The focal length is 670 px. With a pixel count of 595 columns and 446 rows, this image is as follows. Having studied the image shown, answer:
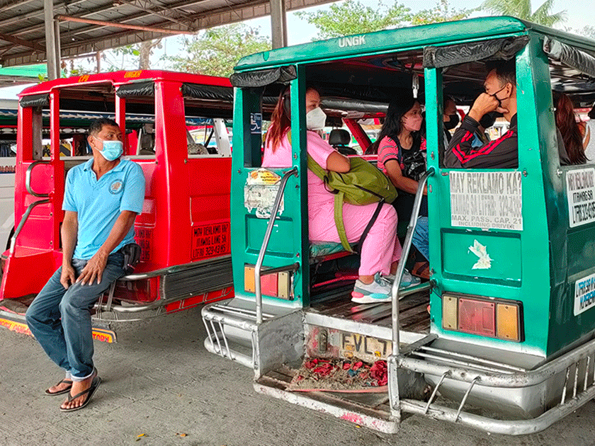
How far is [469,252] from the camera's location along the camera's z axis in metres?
2.96

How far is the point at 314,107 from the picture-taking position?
12.7 feet

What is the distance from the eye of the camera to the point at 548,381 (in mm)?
2739

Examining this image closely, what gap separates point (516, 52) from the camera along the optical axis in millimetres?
2701

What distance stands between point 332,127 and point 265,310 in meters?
4.55

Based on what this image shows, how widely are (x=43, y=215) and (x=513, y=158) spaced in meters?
4.16

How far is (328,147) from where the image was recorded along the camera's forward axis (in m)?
3.80

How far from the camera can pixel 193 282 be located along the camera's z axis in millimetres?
5083

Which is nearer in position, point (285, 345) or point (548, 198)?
point (548, 198)

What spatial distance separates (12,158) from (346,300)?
4.90 meters

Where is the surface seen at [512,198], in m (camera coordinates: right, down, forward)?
(0.91, -0.10, 2.78)

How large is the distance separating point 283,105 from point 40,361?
2813 millimetres

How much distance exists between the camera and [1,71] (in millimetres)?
27592

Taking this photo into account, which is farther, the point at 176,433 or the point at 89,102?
the point at 89,102

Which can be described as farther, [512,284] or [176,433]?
[176,433]

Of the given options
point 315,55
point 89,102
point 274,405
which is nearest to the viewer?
point 315,55

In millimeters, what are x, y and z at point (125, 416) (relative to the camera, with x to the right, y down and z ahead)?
(-1002, 1138, 4041)

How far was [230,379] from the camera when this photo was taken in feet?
15.0

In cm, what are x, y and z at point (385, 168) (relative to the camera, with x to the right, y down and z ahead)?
(57, -35, 428)

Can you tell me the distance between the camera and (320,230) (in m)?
3.89

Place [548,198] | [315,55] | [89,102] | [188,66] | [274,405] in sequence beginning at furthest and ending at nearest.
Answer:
[188,66] → [89,102] → [274,405] → [315,55] → [548,198]

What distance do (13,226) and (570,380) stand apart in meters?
5.93

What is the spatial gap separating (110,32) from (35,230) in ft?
49.6
